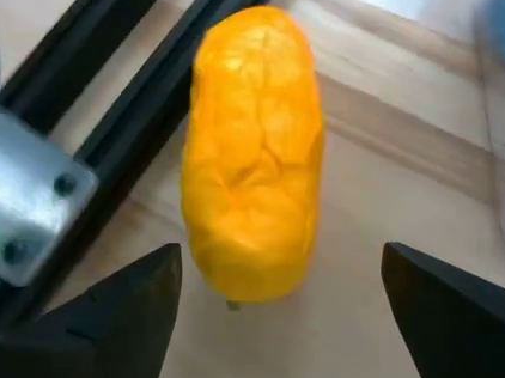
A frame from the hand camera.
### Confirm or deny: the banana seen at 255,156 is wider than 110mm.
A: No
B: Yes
A

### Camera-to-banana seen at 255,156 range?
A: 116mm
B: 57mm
A

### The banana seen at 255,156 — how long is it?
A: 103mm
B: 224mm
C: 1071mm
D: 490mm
A

